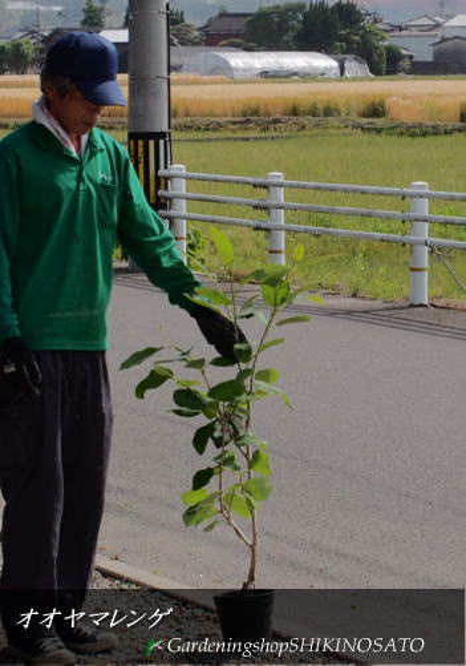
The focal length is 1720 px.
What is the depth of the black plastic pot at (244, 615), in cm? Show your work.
Opposite edges: (214, 602), (274, 602)
True size: about 17.8 cm
Apparent size = 274 - 214 = 60 px
Depth = focal length * true size / apparent size = 1720 * 17.8 / 60 = 510.3 cm
